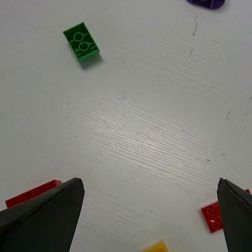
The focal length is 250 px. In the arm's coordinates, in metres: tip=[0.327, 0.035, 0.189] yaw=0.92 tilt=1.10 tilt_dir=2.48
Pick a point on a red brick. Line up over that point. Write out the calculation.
Red brick: pixel (213, 216)
Going straight down, the gripper lands at: (152, 199)
Gap right in the image ≈ 0.075 m
Gap up in the image ≈ -0.021 m
Image right, in the arm's axes = (cos(yaw), sin(yaw)) = (cos(0.92), sin(0.92)) = (0.606, 0.796)
Image up, in the arm's axes = (-sin(yaw), cos(yaw)) = (-0.796, 0.606)
Move = gap right × image right + gap up × image up = 0.075 × (0.606, 0.796) + (-0.021) × (-0.796, 0.606) = (0.062, 0.047) m
Goal = tip + move = (0.327, 0.035) + (0.062, 0.047) = (0.389, 0.082) m
Length of the move = √(0.062² + 0.047²) = 0.078 m
Lined up to begin with (within 0.02 m)? 0.078 ≥ 0.02, so no
